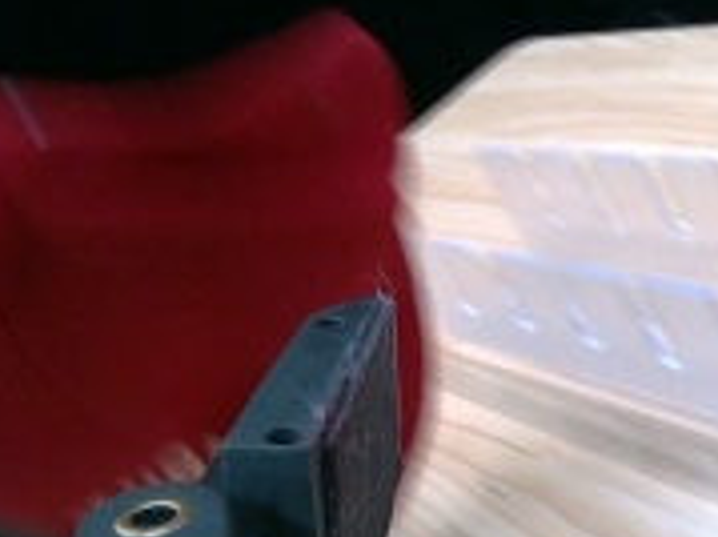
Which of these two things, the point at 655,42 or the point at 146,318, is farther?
the point at 655,42

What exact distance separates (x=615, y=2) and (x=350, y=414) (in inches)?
58.69

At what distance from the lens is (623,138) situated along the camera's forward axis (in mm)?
492

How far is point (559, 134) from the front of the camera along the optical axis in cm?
53.8

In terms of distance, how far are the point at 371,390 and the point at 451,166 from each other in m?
0.504

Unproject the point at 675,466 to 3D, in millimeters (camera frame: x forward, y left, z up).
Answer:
(288, -110, -69)

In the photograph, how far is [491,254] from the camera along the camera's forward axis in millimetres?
338

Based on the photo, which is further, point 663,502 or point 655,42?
point 655,42

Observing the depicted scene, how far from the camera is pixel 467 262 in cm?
35.6

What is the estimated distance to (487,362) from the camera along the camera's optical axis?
0.396 metres

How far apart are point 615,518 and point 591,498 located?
0.049ft

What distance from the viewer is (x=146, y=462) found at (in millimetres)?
222

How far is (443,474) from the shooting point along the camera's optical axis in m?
0.353

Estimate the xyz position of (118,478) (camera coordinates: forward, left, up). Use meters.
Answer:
(0.221, 0.057, -0.051)

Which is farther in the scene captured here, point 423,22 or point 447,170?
point 423,22

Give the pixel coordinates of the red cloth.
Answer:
[30,318]

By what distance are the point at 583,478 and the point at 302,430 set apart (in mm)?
256

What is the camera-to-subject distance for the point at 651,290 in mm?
270
